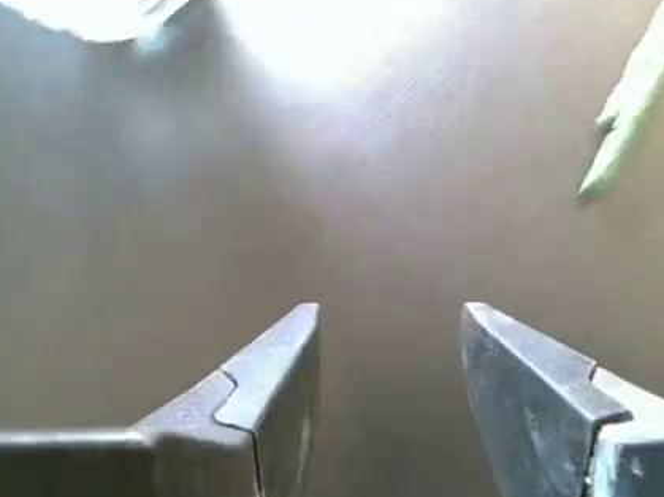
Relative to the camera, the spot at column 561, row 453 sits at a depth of 0.07 m.
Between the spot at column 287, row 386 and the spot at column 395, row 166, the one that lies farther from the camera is the spot at column 395, row 166.
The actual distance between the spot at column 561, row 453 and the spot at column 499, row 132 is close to 0.10 m.
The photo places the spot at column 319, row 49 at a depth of 0.17 m.
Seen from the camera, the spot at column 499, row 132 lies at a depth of 0.14 m.
